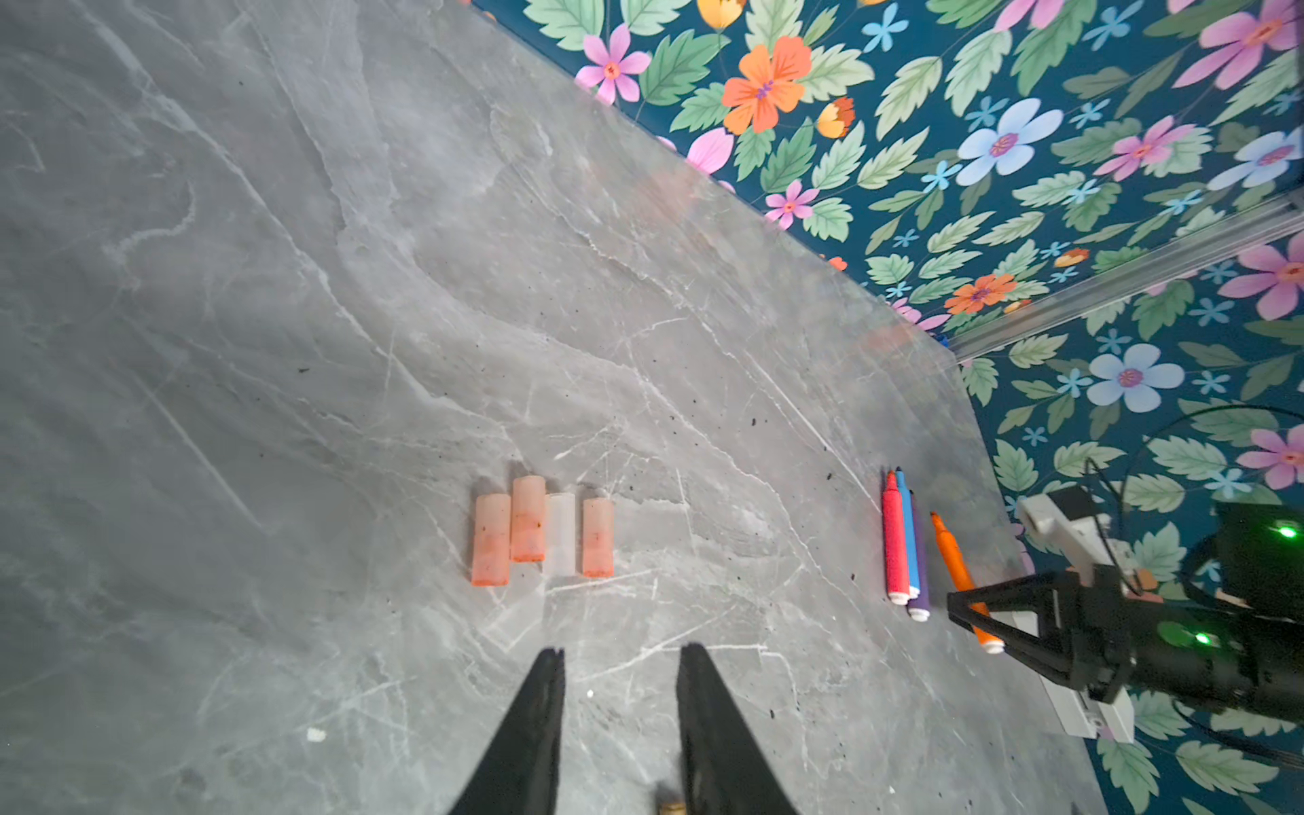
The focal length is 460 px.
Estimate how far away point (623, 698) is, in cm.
22.1
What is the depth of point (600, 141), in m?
0.36
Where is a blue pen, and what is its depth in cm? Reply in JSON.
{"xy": [907, 507], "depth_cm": 43.4}
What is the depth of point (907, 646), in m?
0.38
